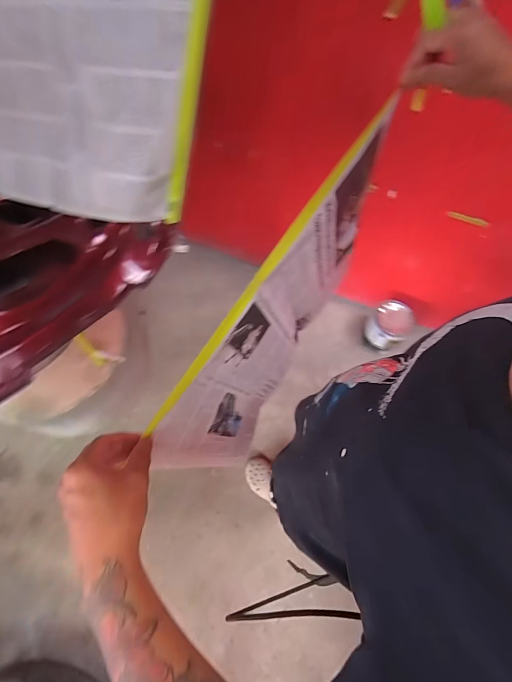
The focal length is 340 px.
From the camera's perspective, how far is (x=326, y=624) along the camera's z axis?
1.117m

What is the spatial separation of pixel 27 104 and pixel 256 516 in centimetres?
129.7

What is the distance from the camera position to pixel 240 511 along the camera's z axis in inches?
50.06

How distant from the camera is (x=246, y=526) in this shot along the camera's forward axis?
1.246 meters

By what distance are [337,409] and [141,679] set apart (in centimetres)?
27.1

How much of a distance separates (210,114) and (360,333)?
103.9 cm

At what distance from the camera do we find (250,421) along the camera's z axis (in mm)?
641

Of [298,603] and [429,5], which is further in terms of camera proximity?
[298,603]

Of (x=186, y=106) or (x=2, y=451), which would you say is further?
(x=2, y=451)

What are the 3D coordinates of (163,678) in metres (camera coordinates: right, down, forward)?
(-0.064, 0.234, 0.238)

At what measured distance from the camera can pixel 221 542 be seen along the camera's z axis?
1.226 metres

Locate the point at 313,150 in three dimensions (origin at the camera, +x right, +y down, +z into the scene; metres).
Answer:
(0.193, -0.642, 1.157)

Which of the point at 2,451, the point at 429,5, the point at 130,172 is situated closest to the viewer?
the point at 429,5

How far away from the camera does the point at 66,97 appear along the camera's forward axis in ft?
1.525

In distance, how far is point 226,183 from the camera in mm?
1209

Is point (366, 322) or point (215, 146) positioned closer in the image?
point (215, 146)

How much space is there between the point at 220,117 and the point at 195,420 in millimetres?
779

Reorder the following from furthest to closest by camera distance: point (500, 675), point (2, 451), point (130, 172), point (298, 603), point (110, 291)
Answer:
point (2, 451) → point (298, 603) → point (110, 291) → point (130, 172) → point (500, 675)

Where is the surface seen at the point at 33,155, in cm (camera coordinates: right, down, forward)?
(-34.3, -28.7, 52.8)

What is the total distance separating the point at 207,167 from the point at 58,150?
681mm

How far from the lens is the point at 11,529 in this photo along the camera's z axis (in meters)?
1.233

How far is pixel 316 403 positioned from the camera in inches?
18.05

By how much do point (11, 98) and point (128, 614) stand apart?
2.179ft
